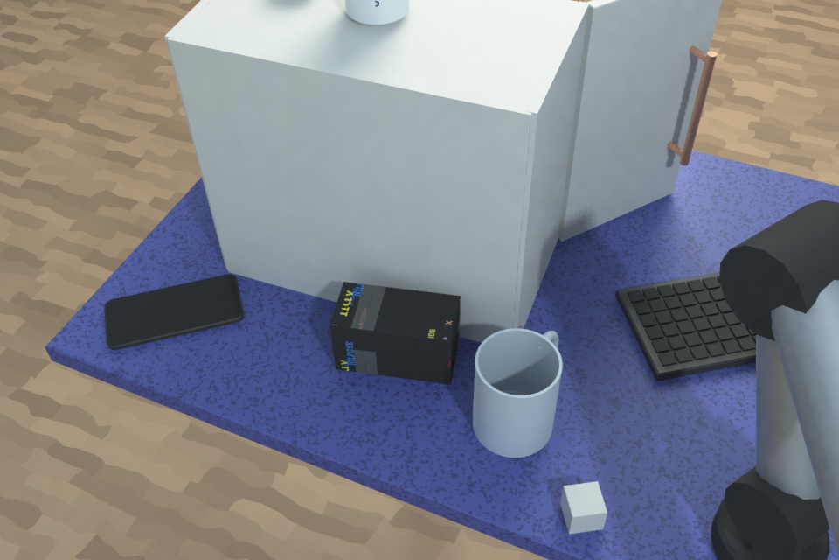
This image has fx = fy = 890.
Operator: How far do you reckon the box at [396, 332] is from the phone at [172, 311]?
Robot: The distance is about 29.6 cm.
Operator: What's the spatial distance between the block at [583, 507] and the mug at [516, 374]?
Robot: 16.7 cm
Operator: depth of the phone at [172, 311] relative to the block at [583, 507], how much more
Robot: 21.3 cm farther.
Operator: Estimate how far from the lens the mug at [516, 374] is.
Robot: It's roughly 96.0 cm from the lens.
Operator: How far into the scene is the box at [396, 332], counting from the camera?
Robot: Depth: 94.4 cm.
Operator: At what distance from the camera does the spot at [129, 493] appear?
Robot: 183.9 cm, roughly.
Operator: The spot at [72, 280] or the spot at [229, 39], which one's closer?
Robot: I'd say the spot at [229, 39].
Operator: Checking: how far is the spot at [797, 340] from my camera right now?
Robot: Roughly 61.8 cm from the viewpoint.
